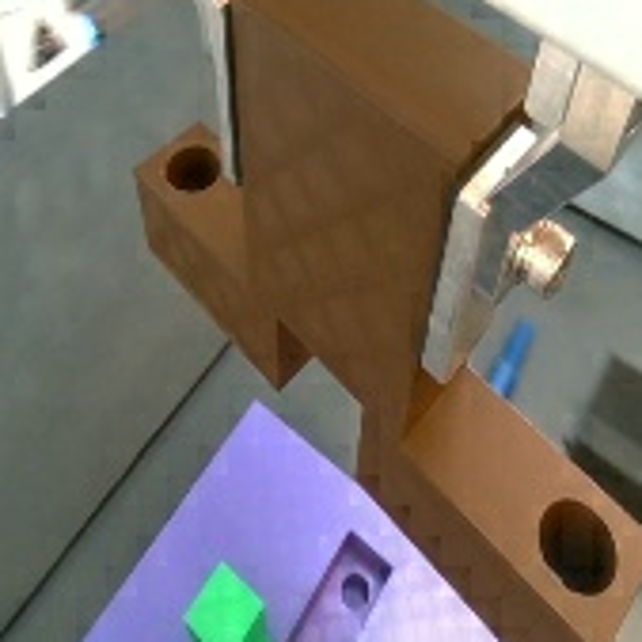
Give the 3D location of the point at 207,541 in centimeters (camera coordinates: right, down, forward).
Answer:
(-7.3, 10.6, 37.6)

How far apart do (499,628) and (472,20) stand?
0.568 m

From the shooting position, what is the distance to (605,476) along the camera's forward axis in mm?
423

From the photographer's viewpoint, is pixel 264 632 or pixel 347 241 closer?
pixel 347 241

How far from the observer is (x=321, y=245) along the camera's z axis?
15.4 centimetres

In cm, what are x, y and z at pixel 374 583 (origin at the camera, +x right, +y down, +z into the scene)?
(3.5, 12.8, 38.3)

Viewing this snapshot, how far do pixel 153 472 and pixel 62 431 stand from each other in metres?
0.073

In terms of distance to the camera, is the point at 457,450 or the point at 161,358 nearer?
the point at 457,450

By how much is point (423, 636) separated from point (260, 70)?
28.6cm

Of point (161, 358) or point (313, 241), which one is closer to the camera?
point (313, 241)

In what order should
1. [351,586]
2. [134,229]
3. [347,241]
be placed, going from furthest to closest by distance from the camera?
[134,229], [351,586], [347,241]

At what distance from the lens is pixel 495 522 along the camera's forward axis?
0.158 metres

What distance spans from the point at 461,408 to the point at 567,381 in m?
0.369

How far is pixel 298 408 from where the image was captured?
49.2 centimetres

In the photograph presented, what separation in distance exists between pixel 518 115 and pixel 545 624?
0.315 ft

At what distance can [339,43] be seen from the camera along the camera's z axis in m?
0.130

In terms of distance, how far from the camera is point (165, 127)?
495 millimetres

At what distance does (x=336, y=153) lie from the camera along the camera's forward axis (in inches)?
5.30

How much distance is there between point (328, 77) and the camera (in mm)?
127

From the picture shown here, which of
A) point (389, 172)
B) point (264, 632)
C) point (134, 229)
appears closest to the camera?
point (389, 172)

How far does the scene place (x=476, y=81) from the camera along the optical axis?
0.409ft

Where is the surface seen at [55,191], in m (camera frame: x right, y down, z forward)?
(-0.197, -0.072, 0.437)

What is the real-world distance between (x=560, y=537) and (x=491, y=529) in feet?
0.102
